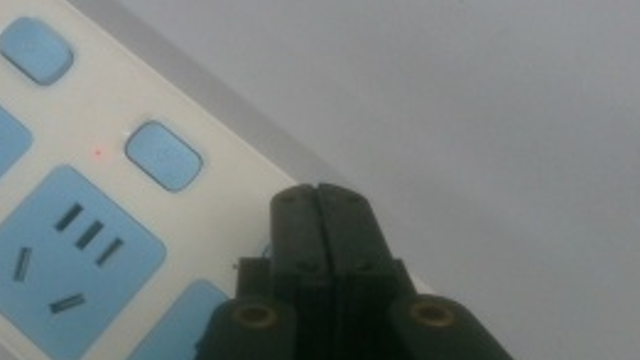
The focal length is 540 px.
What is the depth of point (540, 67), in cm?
17.3
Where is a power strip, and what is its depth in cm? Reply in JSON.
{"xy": [67, 192], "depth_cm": 12.4}
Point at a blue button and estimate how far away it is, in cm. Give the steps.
Pixel: (35, 47)
Opposite edges: (19, 67), (54, 32)
Size in the image = √((54 − 19)² + (67 − 32)²) = 49 px
Actual size ≈ 1.2 cm
Distance = focal length × actual size / size in the image = 540 × 1.2 / 49 = 13.2 cm
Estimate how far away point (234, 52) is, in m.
0.17
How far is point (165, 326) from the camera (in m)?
0.12
